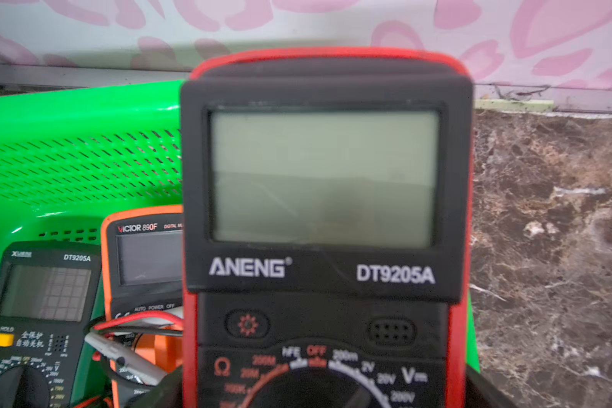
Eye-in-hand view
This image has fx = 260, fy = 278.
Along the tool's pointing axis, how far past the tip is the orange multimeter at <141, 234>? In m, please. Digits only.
0.09
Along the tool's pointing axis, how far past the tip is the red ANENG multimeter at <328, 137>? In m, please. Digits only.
0.01
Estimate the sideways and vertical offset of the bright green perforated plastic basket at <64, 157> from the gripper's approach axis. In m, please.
left: 0.16 and up: 0.05
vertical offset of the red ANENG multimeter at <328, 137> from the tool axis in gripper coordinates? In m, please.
up: 0.08
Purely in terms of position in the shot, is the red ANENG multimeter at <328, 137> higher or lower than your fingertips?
higher
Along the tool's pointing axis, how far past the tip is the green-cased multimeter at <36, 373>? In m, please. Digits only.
0.05
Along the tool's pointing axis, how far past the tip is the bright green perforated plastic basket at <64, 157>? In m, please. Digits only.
0.10
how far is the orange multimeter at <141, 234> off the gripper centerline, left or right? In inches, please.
left: 5
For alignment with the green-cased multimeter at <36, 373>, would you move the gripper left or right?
left
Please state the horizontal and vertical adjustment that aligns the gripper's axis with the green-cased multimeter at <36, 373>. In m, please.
left: 0.20 and down: 0.07
